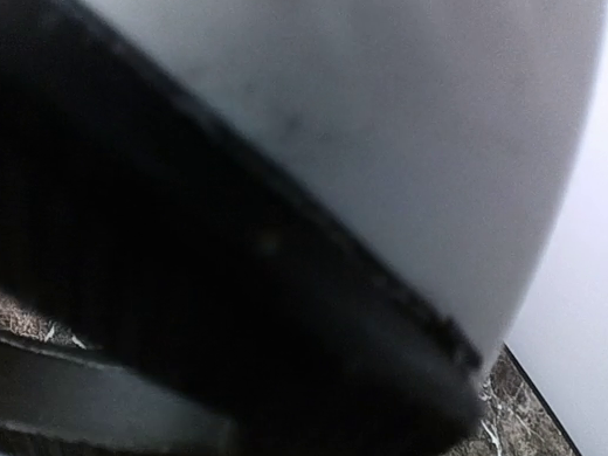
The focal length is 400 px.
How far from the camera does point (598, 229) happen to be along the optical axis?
1.471 feet

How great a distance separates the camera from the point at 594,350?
0.49 m

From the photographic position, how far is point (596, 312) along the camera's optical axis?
0.48m

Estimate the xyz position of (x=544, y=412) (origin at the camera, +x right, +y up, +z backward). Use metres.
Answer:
(0.406, -0.308, -0.543)

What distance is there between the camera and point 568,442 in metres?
0.53

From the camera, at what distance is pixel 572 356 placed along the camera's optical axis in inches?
20.60

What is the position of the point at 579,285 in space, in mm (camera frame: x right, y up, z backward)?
(405, -85, -490)

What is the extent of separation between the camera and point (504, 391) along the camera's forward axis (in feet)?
1.76

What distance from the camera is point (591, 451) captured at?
526 mm

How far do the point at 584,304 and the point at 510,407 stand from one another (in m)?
0.19

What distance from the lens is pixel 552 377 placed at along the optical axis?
1.828 ft

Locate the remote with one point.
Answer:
[394, 83]
